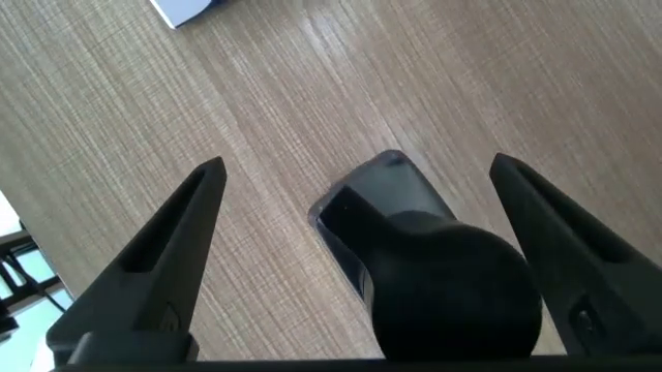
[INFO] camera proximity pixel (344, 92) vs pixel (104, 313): pixel (104, 313)
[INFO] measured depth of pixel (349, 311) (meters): 0.19
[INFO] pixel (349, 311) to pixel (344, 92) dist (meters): 0.13
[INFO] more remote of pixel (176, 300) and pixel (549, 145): pixel (549, 145)
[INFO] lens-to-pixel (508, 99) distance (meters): 0.19
